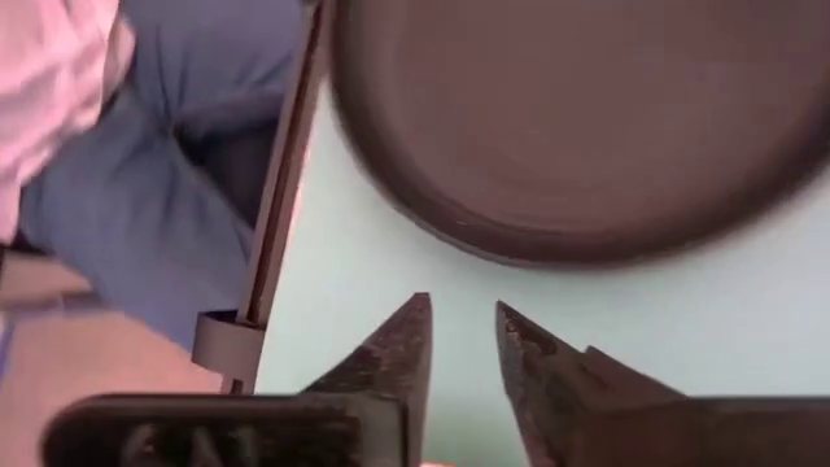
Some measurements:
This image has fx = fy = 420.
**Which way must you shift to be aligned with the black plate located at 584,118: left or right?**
right

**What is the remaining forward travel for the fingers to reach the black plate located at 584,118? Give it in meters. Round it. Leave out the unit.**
0.08

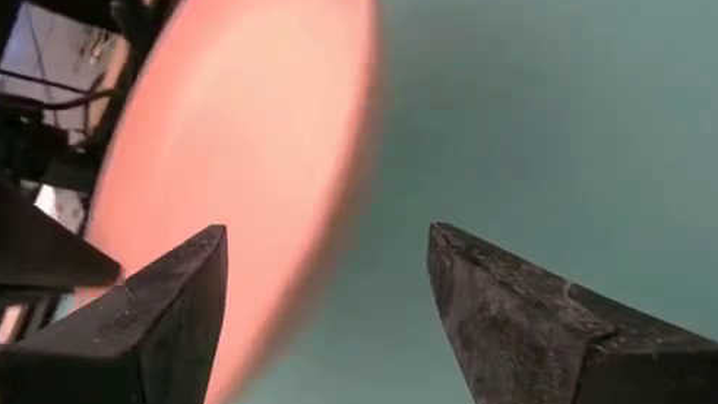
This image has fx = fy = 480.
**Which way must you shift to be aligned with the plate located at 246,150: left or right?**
left

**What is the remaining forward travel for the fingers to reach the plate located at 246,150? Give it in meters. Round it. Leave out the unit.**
0.08

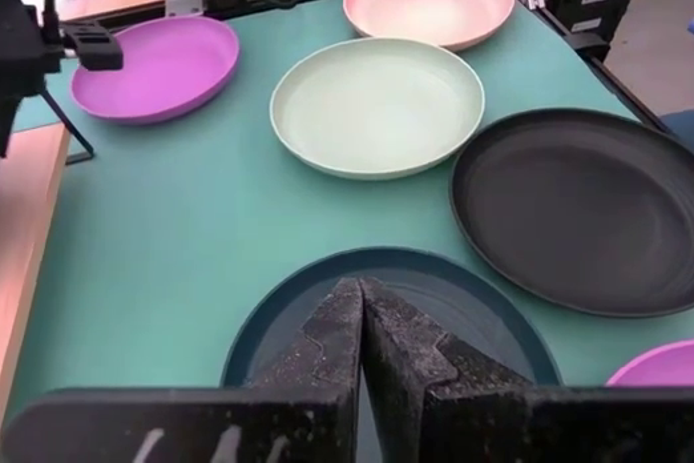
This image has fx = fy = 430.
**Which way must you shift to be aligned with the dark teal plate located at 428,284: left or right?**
right

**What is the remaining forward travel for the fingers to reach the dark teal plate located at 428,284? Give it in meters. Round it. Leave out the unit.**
0.17

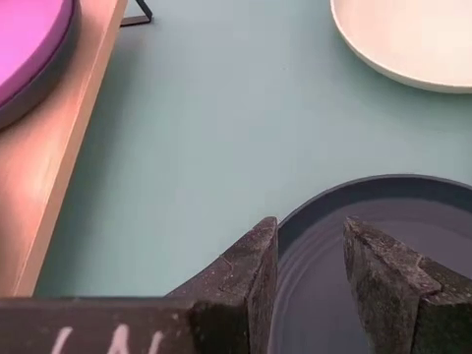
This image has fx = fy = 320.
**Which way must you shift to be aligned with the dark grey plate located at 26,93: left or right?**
left

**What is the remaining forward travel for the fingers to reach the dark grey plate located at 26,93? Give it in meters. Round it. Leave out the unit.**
0.13

